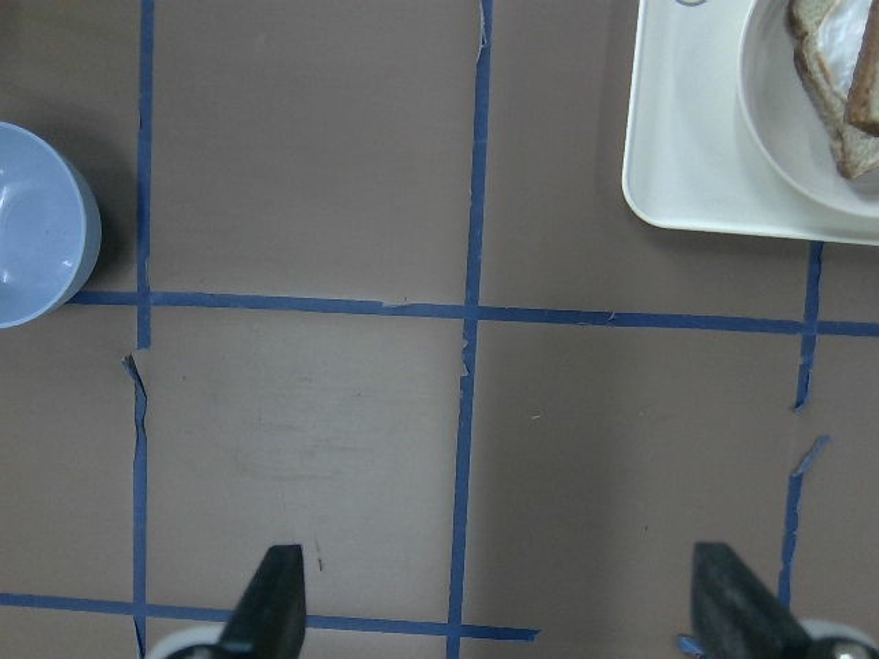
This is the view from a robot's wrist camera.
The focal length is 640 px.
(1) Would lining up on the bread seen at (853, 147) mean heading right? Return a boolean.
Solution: True
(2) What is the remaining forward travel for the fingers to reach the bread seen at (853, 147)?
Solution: That'd be 28 centimetres.
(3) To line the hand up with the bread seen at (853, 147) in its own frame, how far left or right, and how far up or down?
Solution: You'd move 26 centimetres to the right and 15 centimetres up.
